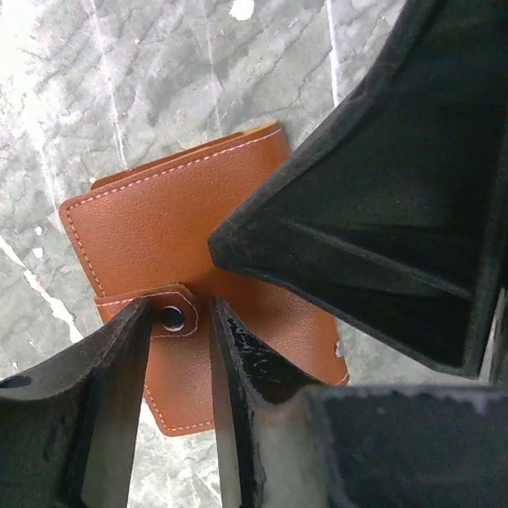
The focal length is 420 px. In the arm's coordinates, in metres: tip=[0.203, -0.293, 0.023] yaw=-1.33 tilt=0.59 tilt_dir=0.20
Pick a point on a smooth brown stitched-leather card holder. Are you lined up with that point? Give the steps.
Smooth brown stitched-leather card holder: at (138, 230)
Where the gripper would land: (198, 308)
Offset right in the picture ≈ -0.021 m
Offset up in the picture ≈ 0.029 m
Picture right, in the arm's axes = (cos(yaw), sin(yaw)) = (cos(-1.33), sin(-1.33)) = (0.238, -0.971)
Picture up, in the arm's axes = (-sin(yaw), cos(yaw)) = (0.971, 0.238)
Move = offset right * picture right + offset up * picture up = -0.021 * (0.238, -0.971) + 0.029 * (0.971, 0.238) = (0.023, 0.027) m
Goal = tip + move = (0.203, -0.293) + (0.023, 0.027) = (0.226, -0.266) m
Length of the move = sqrt(0.023^2 + 0.027^2) = 0.035 m
Lined up (within 0.02 m)? 0.035 >= 0.02, so no
